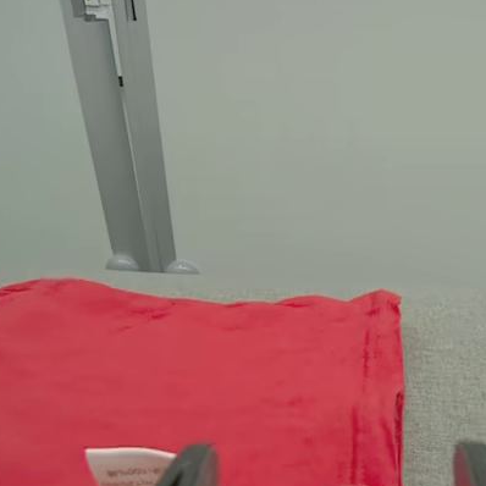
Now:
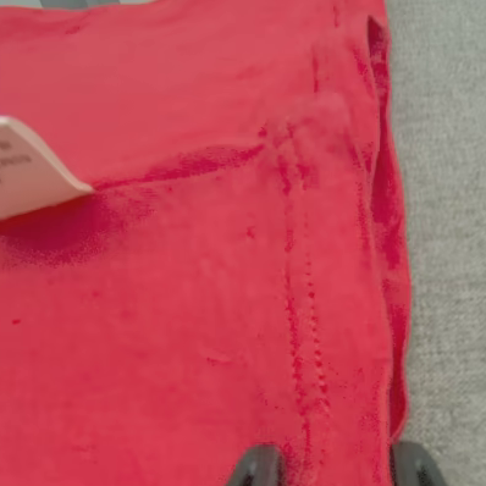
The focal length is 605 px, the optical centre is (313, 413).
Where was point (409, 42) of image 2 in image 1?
[417, 391]
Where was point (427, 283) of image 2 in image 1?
out of view
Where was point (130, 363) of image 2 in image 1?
out of view
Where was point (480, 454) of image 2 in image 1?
out of view
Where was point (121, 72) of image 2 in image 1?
[198, 378]
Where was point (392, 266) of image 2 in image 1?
out of view
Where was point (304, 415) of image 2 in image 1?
out of view
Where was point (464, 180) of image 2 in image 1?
out of view
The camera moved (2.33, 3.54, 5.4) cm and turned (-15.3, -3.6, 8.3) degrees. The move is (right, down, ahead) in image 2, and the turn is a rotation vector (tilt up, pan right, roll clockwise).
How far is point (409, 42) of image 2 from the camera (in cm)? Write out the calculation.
In image 1: (417, 391)
Lens distortion: too large to triangulate
Depth by eye ≈ 19.5 cm
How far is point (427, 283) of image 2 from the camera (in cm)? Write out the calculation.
In image 1: out of view, so can't triangulate
Depth by eye ≈ 12.6 cm
